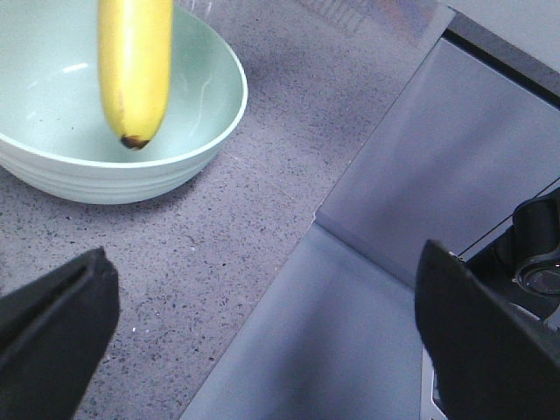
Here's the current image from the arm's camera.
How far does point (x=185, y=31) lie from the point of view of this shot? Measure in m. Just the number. 0.359
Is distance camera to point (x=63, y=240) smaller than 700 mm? yes
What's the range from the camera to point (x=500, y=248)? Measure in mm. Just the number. 474
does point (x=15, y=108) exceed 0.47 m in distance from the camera no
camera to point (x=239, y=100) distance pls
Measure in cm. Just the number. 31.7
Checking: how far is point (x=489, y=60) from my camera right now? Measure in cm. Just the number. 84.6
